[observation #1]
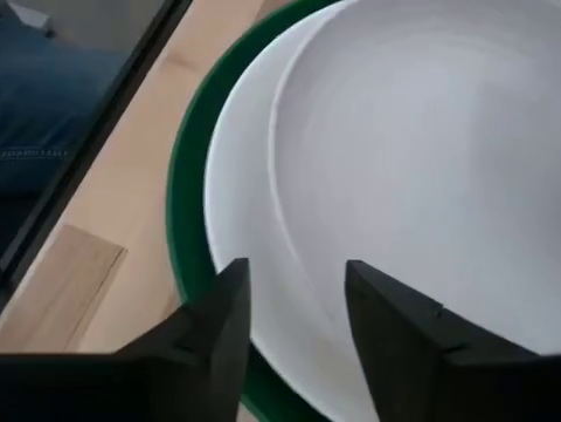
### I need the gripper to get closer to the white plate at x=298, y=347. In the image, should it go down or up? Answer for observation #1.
down

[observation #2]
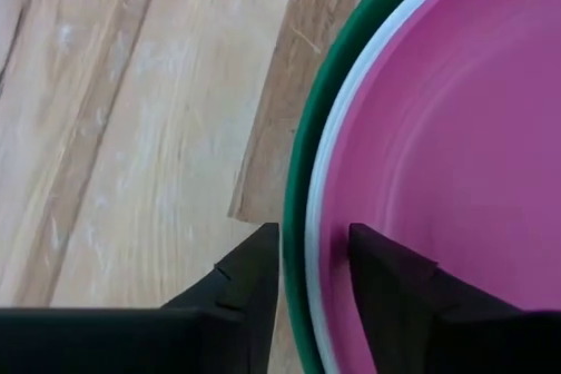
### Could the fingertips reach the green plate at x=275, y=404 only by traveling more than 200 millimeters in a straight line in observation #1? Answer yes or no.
no

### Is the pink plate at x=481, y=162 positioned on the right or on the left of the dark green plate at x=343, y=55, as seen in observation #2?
right

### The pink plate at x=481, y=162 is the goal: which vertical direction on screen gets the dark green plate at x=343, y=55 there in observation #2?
down

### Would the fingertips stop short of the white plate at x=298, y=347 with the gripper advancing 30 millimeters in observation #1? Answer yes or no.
no

